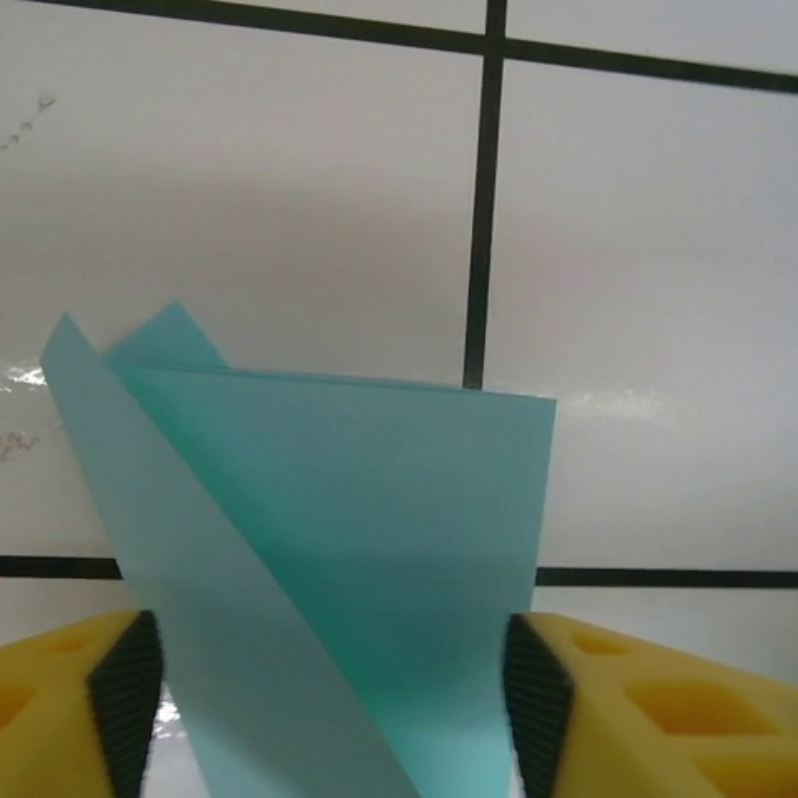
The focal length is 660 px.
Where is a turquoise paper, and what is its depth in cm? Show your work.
Position in the image: (328, 536)
Edges: (113, 540), (531, 591)
Size in pixels = √((531 − 113)² + (591 − 540)²) = 421 px
Physical size ≈ 7.9 cm
Depth = focal length × physical size ÷ size in pixels = 660 × 7.9 ÷ 421 = 12.4 cm
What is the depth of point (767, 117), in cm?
12.9
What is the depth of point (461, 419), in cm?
12.3
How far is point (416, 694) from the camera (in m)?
0.125
